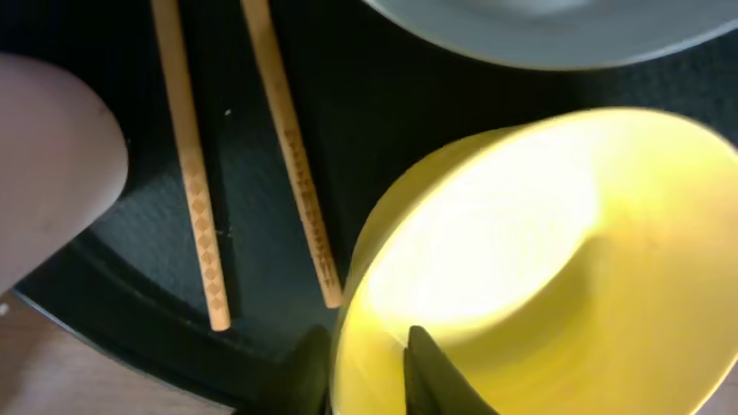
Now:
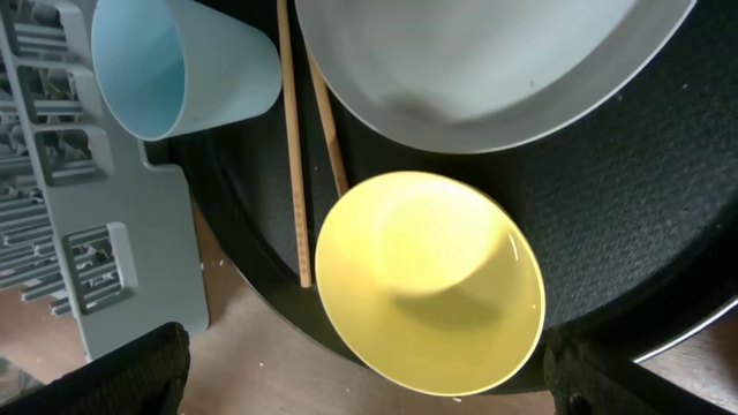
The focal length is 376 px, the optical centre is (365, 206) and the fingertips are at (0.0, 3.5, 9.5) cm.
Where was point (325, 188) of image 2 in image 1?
[248, 144]
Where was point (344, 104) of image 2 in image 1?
out of view
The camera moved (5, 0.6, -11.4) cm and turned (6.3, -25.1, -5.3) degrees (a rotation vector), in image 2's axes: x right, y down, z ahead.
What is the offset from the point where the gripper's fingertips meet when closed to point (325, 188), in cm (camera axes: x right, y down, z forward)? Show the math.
Same point in image 1: (248, 144)
Lens distortion: small
Without the rotation = (248, 144) rotated by (-6.3, 25.1, 5.3) degrees = (421, 185)
Disparity in x = 421 - 325 = 96 px
Pixels from centre = 421 - 365 = 56 px
Depth = (focal length * move right - pixels from centre * move ahead) / disparity = (376 * 5 - 56 * (-11.4)) / 96 = (1880 - (-638.4)) / 96 = 2518.4 / 96 = 26.2 cm
Right of the camera = (x - centre x) * depth / focal length = (325 - 365) * 26.2 / 376 = -2.8 cm
Down from the camera = (y - centre y) * depth / focal length = (188 - 206) * 26.2 / 376 = -1.3 cm
Offset = (right, down, depth) - fingertips = (-2.8, -1.3, 26.2) - (0.0, 3.5, 9.5) = (-2.8, -4.8, 16.7) cm
Between the fingers? no
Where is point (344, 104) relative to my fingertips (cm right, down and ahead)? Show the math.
Same point in image 1: out of view, so can't triangulate
Estimated depth ~ 21.2 cm
Right of the camera = (x - centre x) * depth / focal length = (344 - 365) * 21.2 / 376 = -1.2 cm
Down from the camera = (y - centre y) * depth / focal length = (104 - 206) * 21.2 / 376 = -5.8 cm
Offset = (right, down, depth) - fingertips = (-1.2, -5.8, 21.2) - (0.0, 3.5, 9.5) = (-1.2, -9.3, 11.7) cm
Between the fingers? no
